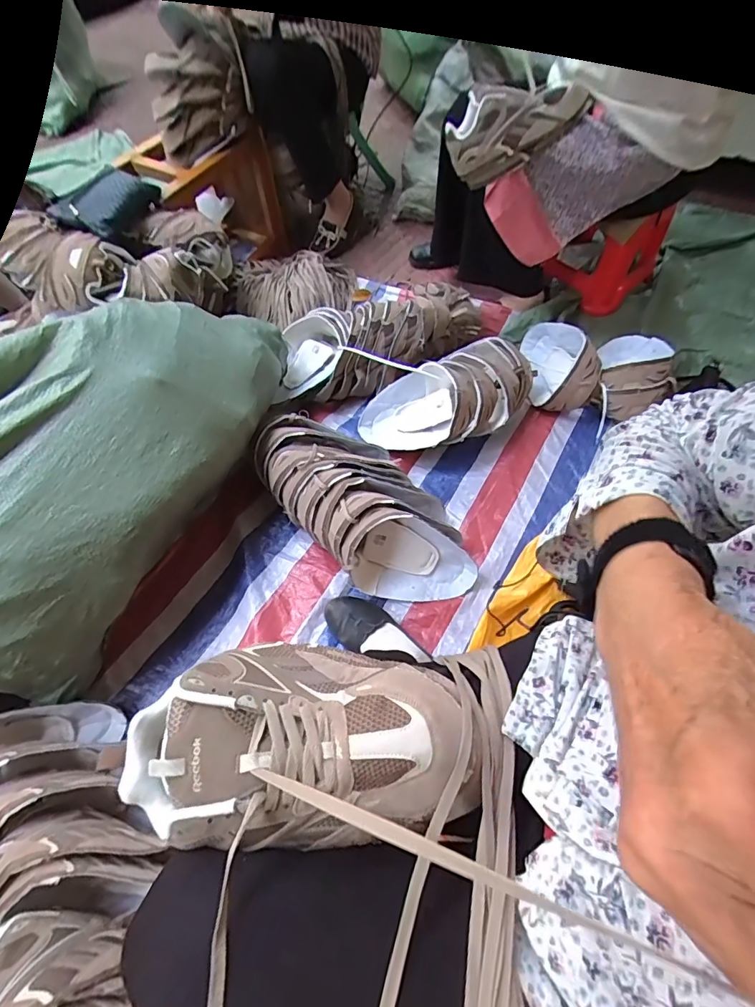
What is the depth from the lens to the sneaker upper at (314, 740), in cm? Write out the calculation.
Edges: (126, 747), (460, 747)
Real span across the view ≈ 25.2 cm
Apparent span = 460 − 126 = 334 px
Focal length ≈ 450 px
Distance from the camera = focal length × real span ÷ apparent span = 450 × 25.2 ÷ 334 = 34.0 cm
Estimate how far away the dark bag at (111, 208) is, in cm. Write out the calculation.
Edges: (47, 212), (160, 190)
Real span across the view ≈ 23.1 cm
Apparent span = √((160 − 47)² + (212 − 190)²) = 115 px
Distance from the camera = focal length × real span ÷ apparent span = 450 × 23.1 ÷ 115 = 90.4 cm
